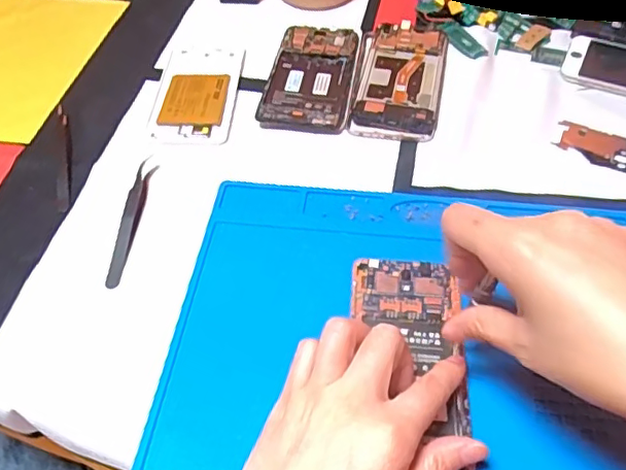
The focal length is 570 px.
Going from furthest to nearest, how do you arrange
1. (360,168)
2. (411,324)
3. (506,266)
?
(360,168) → (411,324) → (506,266)

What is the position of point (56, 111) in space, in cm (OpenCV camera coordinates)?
(-23.2, -11.1, 51.8)

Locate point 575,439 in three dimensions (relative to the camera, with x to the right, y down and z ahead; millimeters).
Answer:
(147, 115, 323)

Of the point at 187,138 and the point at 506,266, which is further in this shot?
the point at 187,138

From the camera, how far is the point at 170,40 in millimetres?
575

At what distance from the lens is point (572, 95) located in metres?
0.518

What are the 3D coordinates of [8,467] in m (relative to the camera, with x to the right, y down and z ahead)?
(-0.252, 0.192, 0.476)

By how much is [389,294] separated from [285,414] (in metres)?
0.113

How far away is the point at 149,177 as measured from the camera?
0.454 metres

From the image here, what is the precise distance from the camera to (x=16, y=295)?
391 mm

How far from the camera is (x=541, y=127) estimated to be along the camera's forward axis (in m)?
0.491

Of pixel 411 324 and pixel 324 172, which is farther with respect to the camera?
pixel 324 172

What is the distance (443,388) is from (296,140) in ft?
0.838

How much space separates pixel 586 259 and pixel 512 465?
5.58 inches

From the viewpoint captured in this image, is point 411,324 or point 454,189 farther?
point 454,189

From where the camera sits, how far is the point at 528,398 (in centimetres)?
33.6

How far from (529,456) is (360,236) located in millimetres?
181

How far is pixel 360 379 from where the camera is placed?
293 millimetres

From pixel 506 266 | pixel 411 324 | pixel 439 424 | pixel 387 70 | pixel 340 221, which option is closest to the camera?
pixel 506 266

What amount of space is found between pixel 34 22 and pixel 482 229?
1.779 feet

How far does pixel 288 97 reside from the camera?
503 millimetres

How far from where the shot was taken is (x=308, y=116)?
0.487 m

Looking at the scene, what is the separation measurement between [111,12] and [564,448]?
57.6 cm
